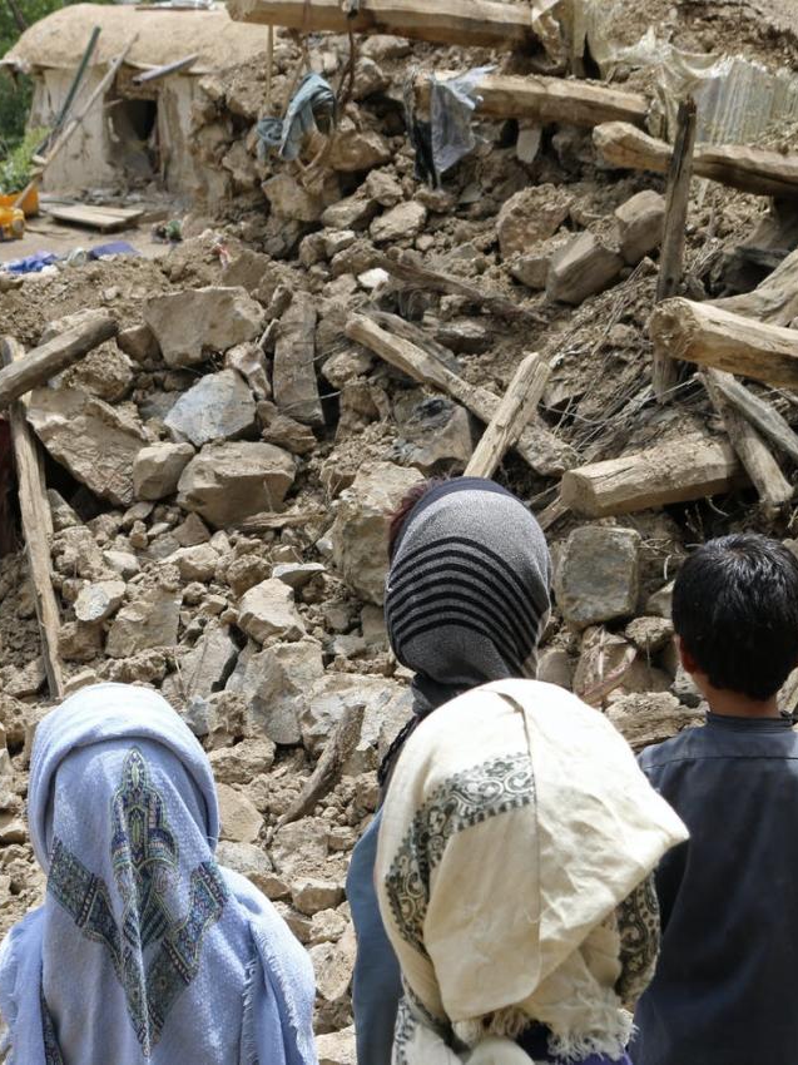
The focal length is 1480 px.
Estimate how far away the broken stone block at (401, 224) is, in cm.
777.3
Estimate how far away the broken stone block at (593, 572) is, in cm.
502.0
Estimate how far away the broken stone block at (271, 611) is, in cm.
594.5
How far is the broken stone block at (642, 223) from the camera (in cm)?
645.7
